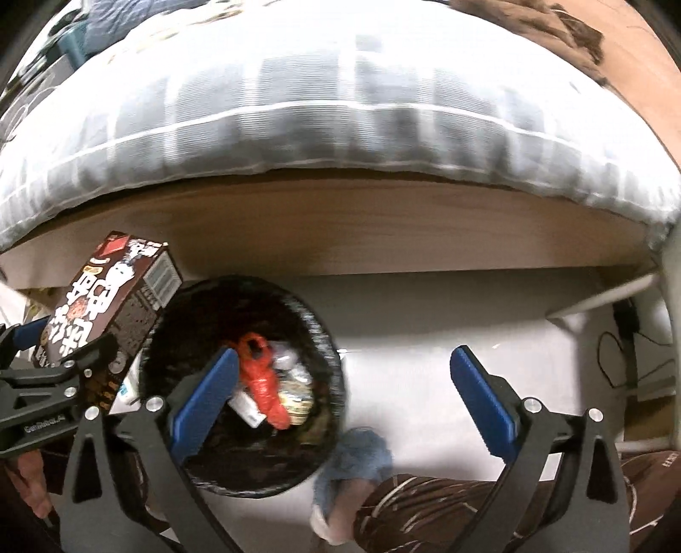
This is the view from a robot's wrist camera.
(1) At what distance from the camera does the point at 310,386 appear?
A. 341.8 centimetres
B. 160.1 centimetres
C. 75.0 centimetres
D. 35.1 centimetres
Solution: D
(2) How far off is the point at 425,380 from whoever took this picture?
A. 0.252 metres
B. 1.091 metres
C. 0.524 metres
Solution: C
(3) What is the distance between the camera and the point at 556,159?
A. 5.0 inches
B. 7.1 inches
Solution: A
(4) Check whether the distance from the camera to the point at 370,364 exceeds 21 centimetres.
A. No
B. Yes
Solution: B
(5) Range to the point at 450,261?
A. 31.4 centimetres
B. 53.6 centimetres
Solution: A
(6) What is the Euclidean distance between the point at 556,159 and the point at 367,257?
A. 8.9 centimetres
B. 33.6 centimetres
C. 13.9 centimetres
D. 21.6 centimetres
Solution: D
